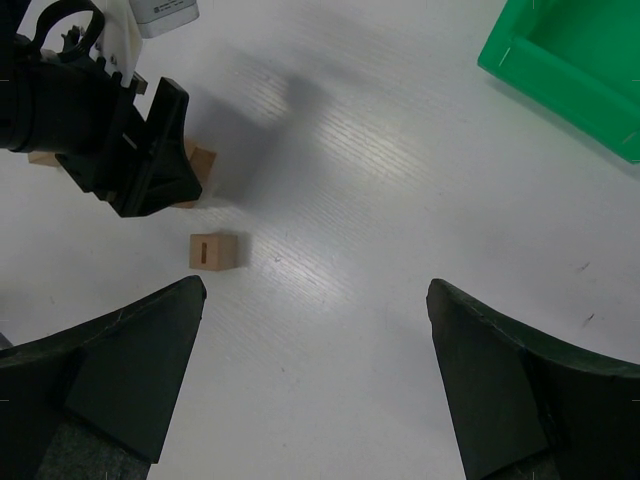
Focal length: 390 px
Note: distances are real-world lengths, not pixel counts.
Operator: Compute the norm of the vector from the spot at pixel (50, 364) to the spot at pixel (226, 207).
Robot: 30.1 cm
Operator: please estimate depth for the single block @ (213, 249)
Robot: 33.5 cm
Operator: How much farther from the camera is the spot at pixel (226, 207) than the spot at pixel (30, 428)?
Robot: 29.9 cm
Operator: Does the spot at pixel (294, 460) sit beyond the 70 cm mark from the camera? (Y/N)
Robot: N
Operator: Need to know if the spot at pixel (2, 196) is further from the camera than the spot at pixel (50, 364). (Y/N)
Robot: Y
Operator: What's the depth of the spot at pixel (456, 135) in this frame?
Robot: 29.8 cm
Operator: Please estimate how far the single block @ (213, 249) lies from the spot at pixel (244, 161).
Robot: 8.5 cm
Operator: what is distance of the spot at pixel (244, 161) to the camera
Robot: 35.7 cm
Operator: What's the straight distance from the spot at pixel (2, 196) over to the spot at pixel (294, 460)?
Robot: 45.2 cm
